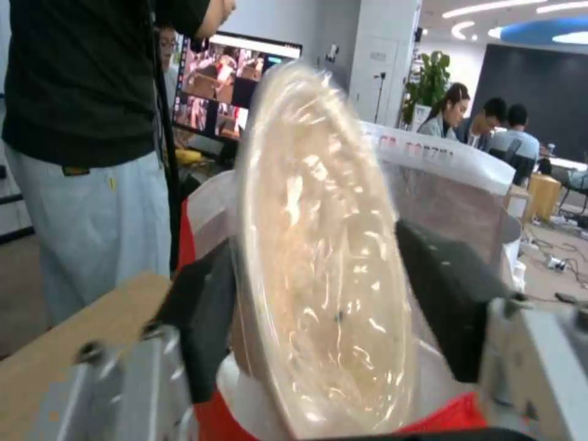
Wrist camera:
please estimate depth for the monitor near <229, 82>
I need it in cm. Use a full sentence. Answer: The monitor near <229, 82> has a depth from the camera of 124.4cm.
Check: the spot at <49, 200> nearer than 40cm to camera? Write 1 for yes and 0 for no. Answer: 0
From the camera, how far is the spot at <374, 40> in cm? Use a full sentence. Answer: The spot at <374, 40> has a depth from the camera of 453.5cm.
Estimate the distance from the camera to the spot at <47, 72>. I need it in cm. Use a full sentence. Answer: The distance between the lens and the spot at <47, 72> is 61.4cm.
